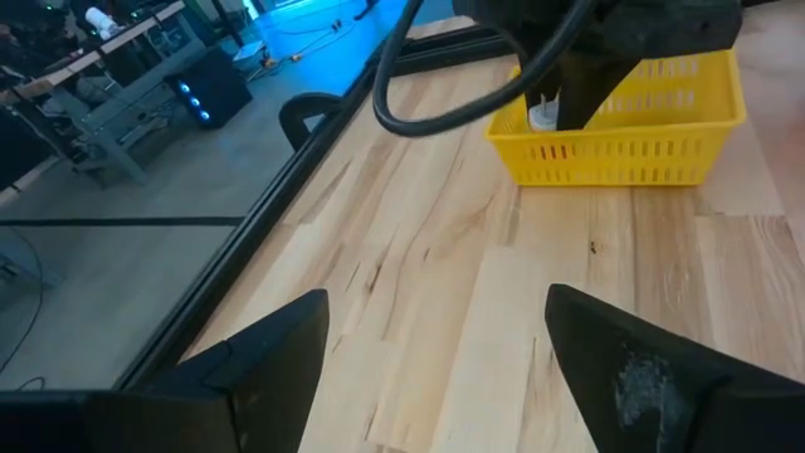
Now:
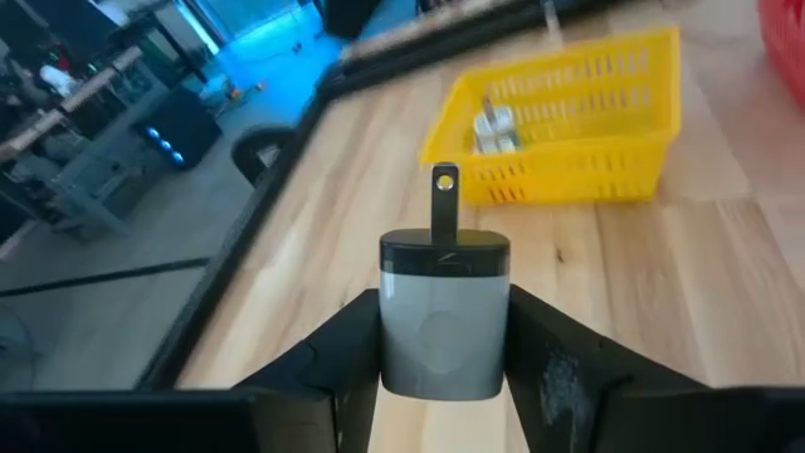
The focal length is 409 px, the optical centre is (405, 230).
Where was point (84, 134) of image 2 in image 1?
[116, 79]
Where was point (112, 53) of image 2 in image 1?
[157, 4]
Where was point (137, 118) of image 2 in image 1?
[171, 71]
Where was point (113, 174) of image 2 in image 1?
[140, 123]
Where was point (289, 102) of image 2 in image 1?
[323, 77]
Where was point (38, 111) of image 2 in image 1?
[78, 50]
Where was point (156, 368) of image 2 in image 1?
[197, 297]
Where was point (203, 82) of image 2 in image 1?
[239, 46]
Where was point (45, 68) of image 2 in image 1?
[92, 10]
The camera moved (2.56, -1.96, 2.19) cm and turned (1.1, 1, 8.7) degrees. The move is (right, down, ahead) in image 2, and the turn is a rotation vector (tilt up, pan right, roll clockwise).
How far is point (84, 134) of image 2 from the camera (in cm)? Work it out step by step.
In image 1: (116, 79)
Lens distortion: small
Corrected for the turn = (116, 79) rotated by (-1.1, -1, -8.7) degrees = (88, 132)
Disparity in x = 88 - 84 = 4 px, too small to triangulate
Estimated depth ≈ 298.7 cm
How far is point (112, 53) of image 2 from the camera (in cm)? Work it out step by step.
In image 1: (157, 4)
Lens distortion: small
Corrected for the turn = (157, 4) rotated by (-1.1, -1, -8.7) degrees = (119, 52)
Disparity in x = 119 - 112 = 7 px, too small to triangulate
Estimated depth ≈ 324.9 cm
